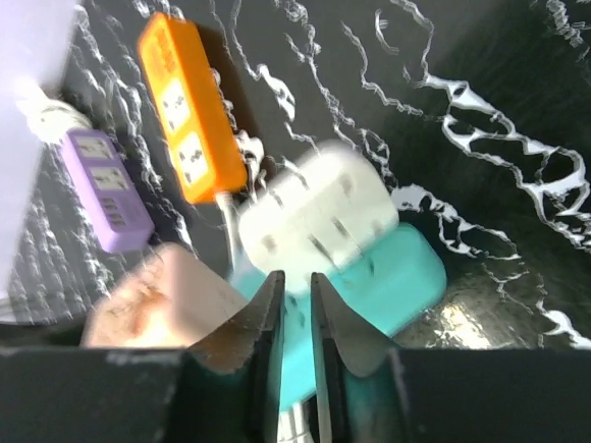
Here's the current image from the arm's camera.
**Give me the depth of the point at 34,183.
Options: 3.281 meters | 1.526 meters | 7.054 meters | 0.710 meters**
0.710 meters

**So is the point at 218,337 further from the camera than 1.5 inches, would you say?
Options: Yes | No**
Yes

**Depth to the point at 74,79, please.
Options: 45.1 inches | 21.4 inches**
21.4 inches

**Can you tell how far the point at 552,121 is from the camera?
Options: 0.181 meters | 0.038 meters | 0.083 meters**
0.181 meters

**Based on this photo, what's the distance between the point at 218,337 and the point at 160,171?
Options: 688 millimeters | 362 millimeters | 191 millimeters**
362 millimeters

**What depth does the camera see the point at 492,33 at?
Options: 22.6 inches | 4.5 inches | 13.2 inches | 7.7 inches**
7.7 inches

